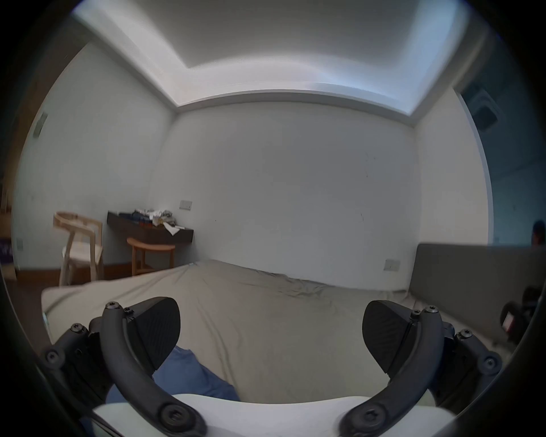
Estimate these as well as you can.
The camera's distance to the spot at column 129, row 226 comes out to 3.5 feet.
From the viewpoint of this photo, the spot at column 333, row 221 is 4.4 feet away.
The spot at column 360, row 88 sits 4.2 feet from the camera.
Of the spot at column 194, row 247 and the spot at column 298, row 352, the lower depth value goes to the spot at column 298, row 352.
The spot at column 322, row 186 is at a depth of 4.6 feet.
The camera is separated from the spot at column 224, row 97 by 5.1 feet.
